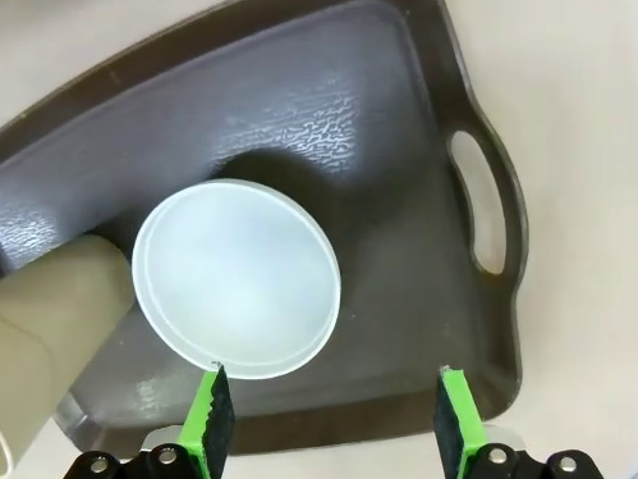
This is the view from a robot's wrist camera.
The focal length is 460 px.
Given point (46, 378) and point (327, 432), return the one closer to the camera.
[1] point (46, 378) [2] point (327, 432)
1
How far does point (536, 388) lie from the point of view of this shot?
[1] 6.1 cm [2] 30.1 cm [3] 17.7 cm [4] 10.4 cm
2
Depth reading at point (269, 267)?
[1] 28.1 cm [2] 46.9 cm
1
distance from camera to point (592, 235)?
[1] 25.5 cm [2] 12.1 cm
1
